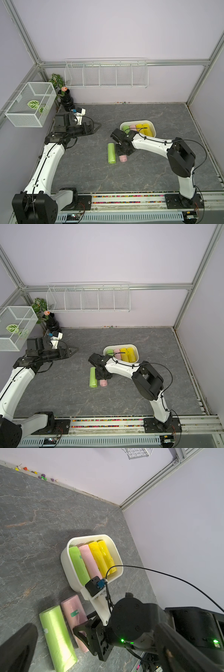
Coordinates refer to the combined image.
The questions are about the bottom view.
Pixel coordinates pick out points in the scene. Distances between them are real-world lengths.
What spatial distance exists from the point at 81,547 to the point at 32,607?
215 millimetres

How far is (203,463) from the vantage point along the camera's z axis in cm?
69.3

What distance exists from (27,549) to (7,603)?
0.433 feet

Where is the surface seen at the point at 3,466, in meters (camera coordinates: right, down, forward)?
(-0.323, -0.262, 0.327)

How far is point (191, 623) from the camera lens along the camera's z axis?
0.642ft

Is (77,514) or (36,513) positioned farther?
(77,514)

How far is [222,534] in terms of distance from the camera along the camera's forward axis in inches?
26.83

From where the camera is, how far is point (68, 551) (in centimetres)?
35.9

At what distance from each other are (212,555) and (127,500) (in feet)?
1.84

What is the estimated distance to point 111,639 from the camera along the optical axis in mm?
252

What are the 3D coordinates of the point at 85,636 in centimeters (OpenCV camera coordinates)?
(-6.1, 16.2, 27.9)

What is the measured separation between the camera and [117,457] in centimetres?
55.3

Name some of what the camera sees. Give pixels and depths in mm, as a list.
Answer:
- white storage box (65, 564): 357 mm

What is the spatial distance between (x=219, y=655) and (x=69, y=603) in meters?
0.28

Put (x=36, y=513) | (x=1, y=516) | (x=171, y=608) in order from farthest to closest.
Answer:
(x=36, y=513) → (x=1, y=516) → (x=171, y=608)

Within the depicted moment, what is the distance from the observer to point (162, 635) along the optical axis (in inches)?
3.48

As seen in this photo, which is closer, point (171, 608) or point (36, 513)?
point (171, 608)

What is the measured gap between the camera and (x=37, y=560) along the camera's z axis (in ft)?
1.05
